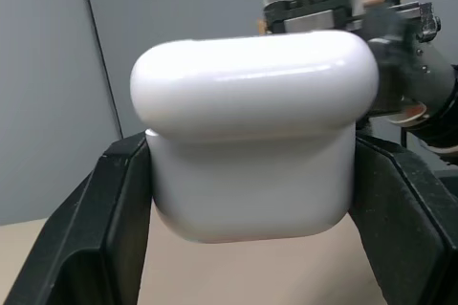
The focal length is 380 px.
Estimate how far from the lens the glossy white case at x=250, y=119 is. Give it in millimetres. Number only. 73
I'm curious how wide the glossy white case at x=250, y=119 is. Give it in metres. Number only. 0.045
